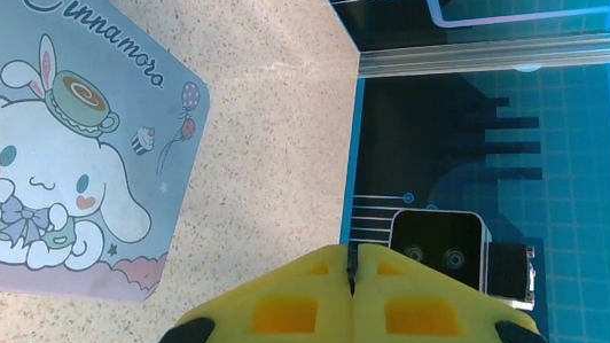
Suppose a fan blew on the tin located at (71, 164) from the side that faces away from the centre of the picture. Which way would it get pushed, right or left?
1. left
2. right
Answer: 2. right
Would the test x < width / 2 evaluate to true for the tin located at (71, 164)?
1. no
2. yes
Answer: 2. yes
